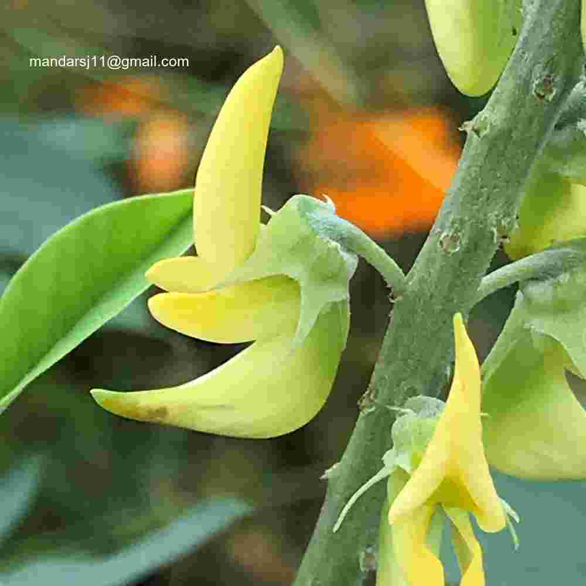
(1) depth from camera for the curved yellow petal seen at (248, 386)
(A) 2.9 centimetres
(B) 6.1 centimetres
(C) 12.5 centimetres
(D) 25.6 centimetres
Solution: C
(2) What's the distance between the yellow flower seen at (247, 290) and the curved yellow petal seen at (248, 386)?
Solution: 0.7 centimetres
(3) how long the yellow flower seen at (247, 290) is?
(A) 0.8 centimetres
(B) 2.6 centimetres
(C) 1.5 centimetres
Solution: B
